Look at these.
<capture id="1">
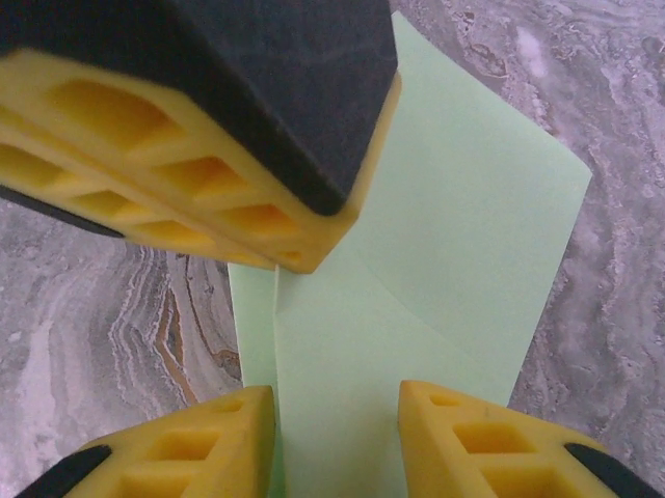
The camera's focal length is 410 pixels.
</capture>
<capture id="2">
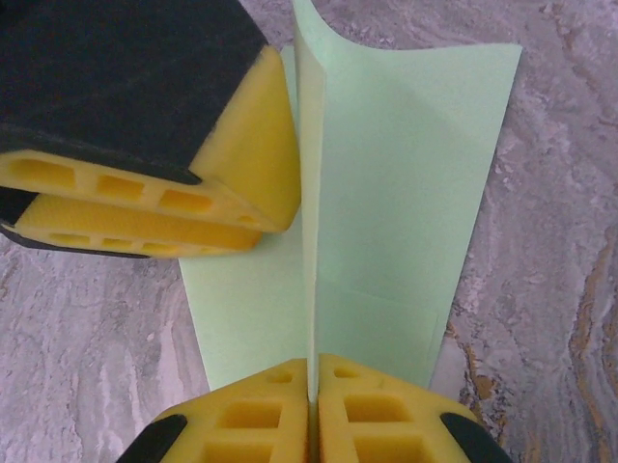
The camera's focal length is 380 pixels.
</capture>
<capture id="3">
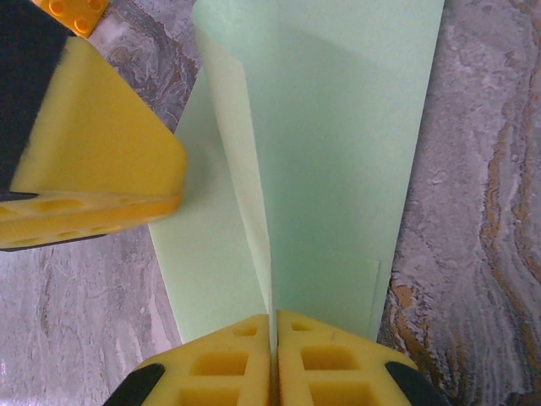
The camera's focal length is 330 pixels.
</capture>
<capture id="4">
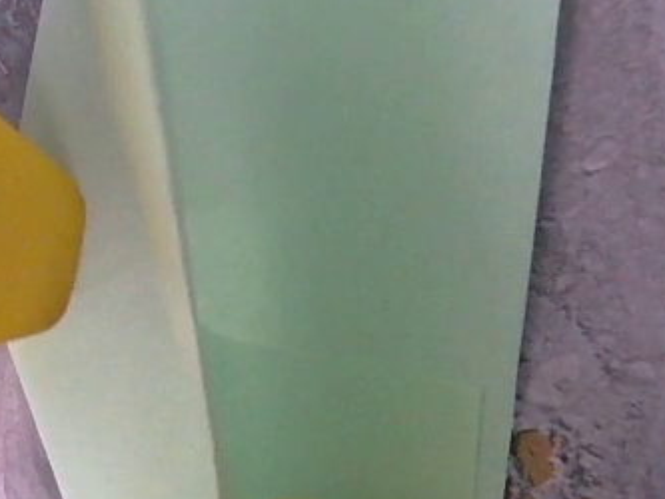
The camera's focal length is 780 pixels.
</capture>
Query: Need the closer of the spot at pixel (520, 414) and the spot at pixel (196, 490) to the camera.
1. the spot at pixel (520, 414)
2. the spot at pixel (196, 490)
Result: 1.
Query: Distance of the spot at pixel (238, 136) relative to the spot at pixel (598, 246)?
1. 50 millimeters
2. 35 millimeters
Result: 1.
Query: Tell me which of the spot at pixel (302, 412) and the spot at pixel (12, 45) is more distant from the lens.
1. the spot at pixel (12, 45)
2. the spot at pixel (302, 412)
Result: 1.
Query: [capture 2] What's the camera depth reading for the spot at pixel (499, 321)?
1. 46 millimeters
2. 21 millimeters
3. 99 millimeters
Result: 3.
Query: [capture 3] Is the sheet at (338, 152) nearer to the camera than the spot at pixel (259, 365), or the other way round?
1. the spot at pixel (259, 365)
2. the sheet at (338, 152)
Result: 1.
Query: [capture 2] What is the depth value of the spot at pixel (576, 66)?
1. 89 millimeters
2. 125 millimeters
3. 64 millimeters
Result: 2.
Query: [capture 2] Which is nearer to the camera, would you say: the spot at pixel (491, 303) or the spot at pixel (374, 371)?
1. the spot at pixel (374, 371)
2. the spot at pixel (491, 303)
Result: 1.
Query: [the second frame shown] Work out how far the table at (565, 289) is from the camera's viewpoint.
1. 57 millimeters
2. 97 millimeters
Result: 2.
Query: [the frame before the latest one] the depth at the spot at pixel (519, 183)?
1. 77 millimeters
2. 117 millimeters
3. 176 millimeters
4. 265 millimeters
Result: 1.
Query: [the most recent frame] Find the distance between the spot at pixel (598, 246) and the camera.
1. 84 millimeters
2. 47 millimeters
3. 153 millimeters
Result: 1.
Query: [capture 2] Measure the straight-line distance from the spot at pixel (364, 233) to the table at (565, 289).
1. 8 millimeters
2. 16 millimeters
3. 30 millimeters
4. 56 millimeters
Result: 4.
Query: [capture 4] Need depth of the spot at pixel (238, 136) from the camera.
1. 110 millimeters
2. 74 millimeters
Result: 1.
